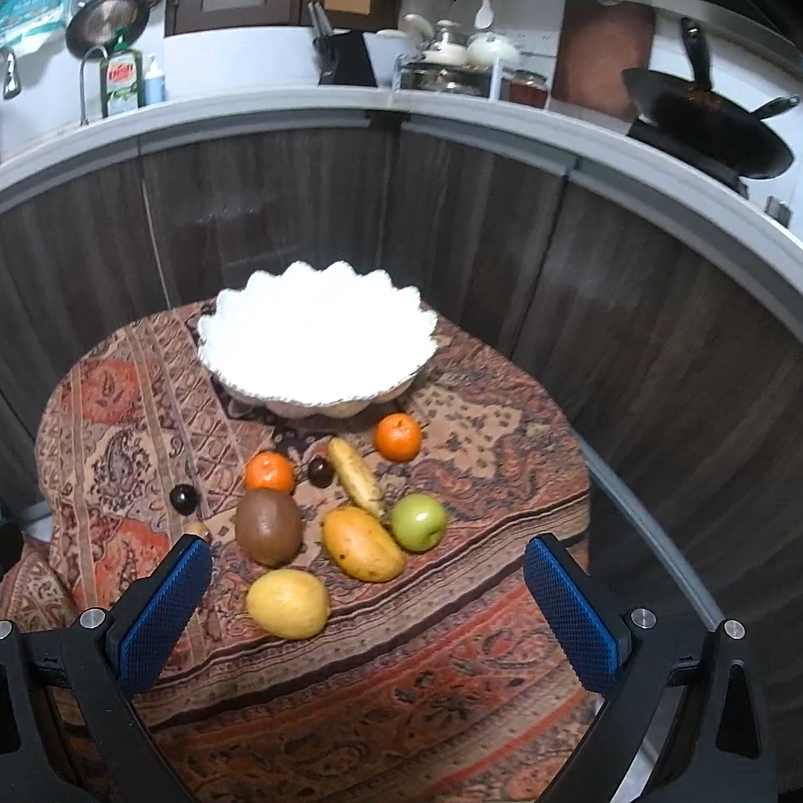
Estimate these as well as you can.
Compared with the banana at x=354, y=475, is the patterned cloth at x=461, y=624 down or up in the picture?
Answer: down
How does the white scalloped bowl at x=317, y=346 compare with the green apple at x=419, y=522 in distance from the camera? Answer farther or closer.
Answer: farther
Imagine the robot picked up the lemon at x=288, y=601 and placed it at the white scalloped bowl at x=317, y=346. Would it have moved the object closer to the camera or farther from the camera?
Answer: farther
